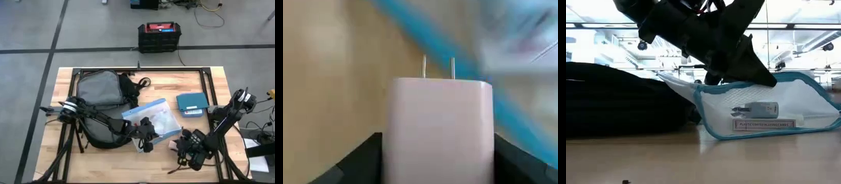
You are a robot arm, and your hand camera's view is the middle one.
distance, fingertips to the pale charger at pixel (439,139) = 0.025 meters
